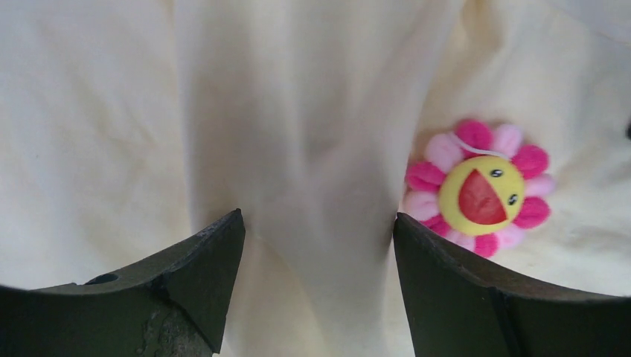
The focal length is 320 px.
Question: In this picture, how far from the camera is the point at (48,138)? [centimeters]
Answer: 15.8 cm.

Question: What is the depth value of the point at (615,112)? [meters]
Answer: 0.163 m.

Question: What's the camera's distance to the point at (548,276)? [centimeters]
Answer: 18.5 cm.

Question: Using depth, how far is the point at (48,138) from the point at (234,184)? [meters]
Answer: 0.096 m.

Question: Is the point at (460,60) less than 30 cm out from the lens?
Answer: Yes.

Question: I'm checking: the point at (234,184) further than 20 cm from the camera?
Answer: No.

